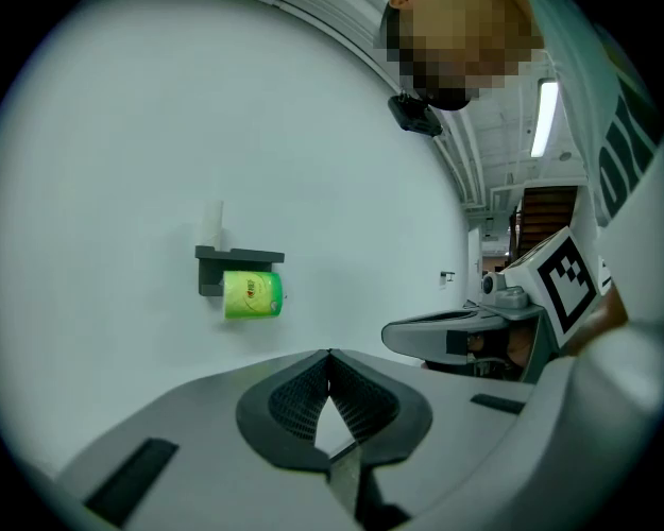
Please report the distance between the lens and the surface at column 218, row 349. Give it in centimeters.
30.0 cm.
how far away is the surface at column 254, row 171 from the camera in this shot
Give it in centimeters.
34.8 cm.
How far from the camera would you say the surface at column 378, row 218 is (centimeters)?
67.3 cm.
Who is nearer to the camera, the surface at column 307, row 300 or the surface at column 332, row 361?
The surface at column 332, row 361.
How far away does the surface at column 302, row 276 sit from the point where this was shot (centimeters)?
44.5 cm.
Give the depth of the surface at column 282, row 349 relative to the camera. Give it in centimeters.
40.3 cm.
